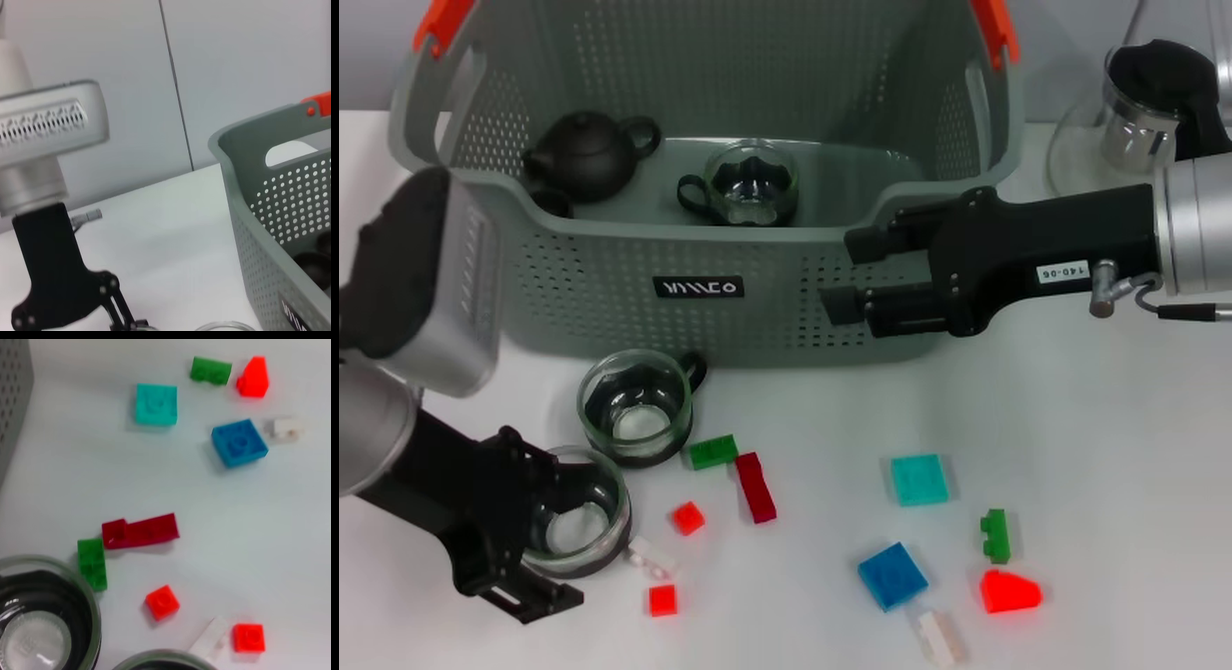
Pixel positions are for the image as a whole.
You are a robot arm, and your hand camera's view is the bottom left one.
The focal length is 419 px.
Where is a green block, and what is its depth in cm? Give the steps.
Location: (91, 564)
Edges: (89, 539), (94, 590)
Apparent size = √((94 − 89)² + (590 − 539)²) = 51 px
Actual size ≈ 3.2 cm
Depth = focal length × actual size ÷ apparent size = 419 × 3.2 ÷ 51 = 26.3 cm
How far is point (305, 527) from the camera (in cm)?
29.2
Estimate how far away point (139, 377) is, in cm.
34.5
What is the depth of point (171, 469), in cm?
30.5
